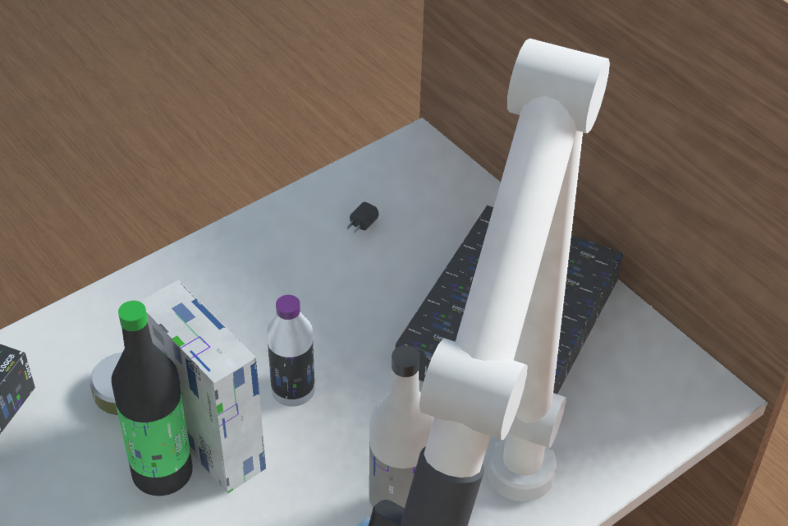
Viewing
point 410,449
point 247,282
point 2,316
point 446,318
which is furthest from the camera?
point 2,316

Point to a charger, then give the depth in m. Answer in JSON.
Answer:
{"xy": [363, 216], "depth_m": 1.948}

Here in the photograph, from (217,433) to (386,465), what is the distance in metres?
0.211

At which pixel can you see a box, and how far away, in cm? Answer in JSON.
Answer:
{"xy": [211, 385], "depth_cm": 149.4}

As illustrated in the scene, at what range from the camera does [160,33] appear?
3535 millimetres

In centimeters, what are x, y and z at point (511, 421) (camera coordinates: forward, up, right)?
(108.3, -12.9, 9.6)

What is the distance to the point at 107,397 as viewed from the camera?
5.580 ft

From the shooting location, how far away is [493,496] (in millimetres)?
1648

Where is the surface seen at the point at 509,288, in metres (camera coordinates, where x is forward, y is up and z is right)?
(1.066, -0.021, 0.092)

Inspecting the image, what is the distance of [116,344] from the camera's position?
180.6 centimetres

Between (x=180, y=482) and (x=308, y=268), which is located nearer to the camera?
(x=180, y=482)

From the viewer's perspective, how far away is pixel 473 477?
108.8 centimetres

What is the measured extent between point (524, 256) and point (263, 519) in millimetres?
685

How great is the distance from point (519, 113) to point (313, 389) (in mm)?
717

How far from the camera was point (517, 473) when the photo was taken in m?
1.628

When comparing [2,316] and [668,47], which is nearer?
[668,47]

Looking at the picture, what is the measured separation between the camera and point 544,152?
1.087m

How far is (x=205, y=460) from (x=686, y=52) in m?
0.768

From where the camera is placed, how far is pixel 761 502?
254.8 centimetres
